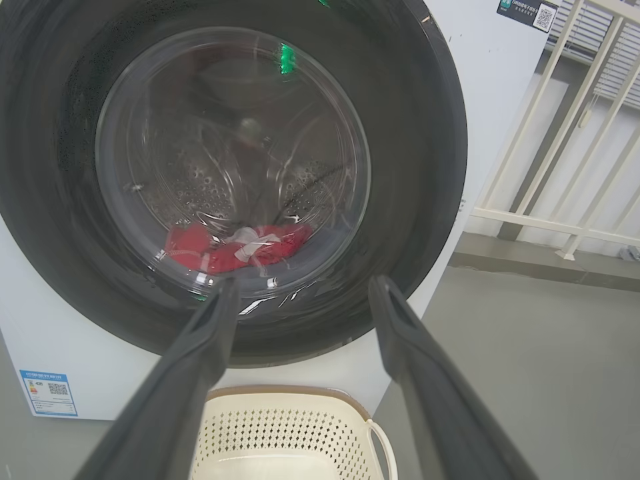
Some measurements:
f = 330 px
Depth of point 162,138 minus depth of point 79,118?
Answer: 9.3 cm
is point 636,309 further away than 300 cm from cam
Answer: no
Please compare point 56,244 and point 309,243 and say which is nearer to the camera.
Answer: point 56,244
how far is point 162,138 from point 79,118 in real life
Answer: 10.1 cm
